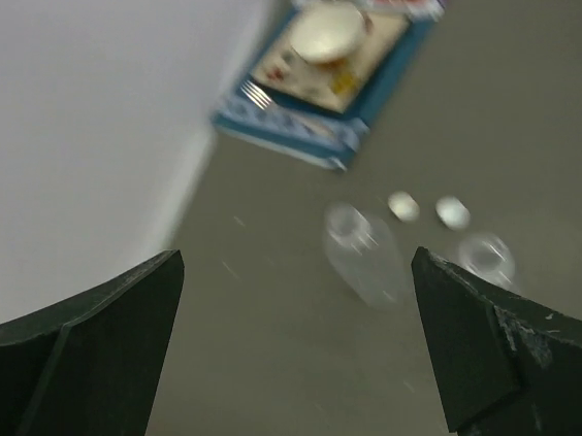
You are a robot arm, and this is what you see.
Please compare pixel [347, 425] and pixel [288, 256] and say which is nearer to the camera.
Pixel [347, 425].
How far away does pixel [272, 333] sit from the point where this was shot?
0.541 metres.
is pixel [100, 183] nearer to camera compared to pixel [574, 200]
Nope.
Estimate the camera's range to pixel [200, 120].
0.739 metres.
